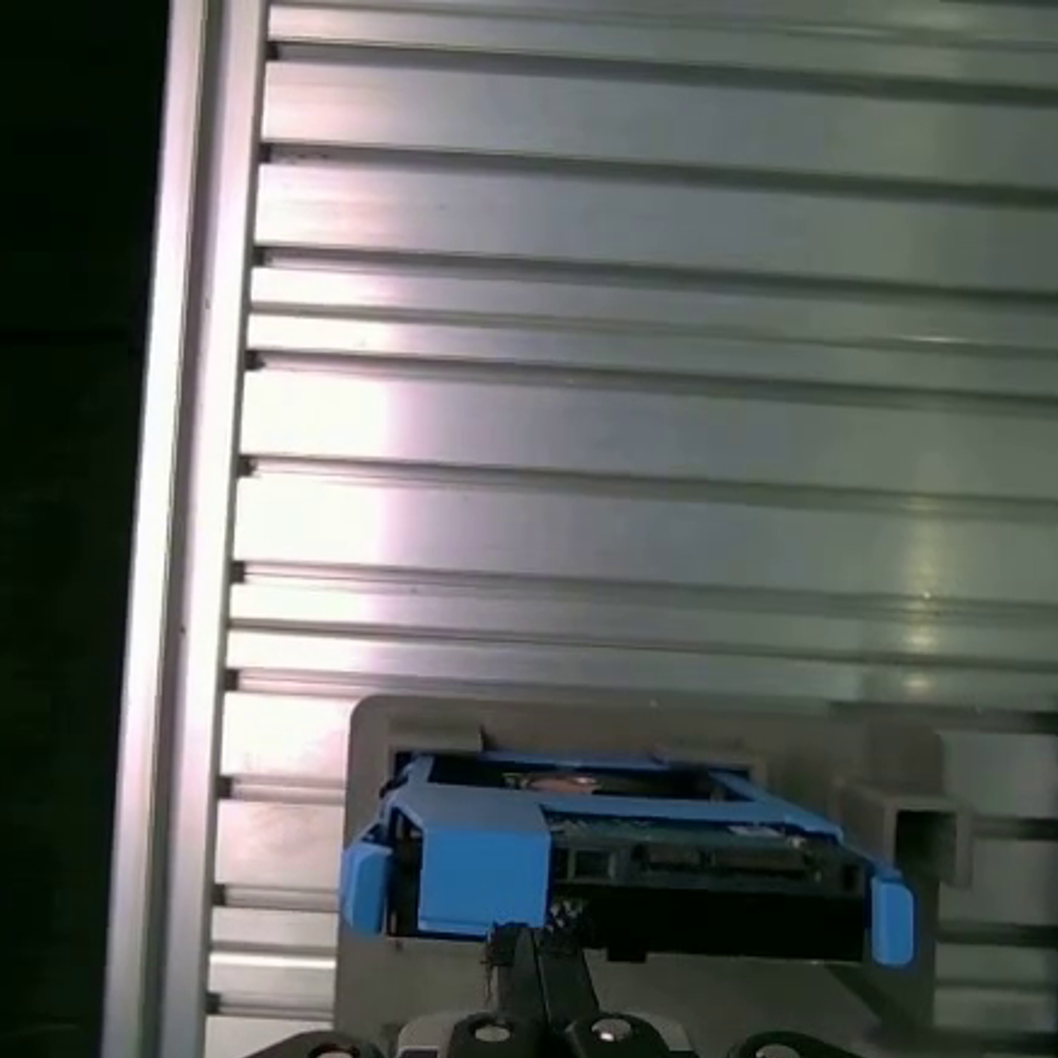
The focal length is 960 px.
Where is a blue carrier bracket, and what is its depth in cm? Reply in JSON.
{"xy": [638, 856], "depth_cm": 20.1}
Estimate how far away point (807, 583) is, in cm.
35.9
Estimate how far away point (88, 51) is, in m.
1.203
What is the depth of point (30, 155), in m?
1.200
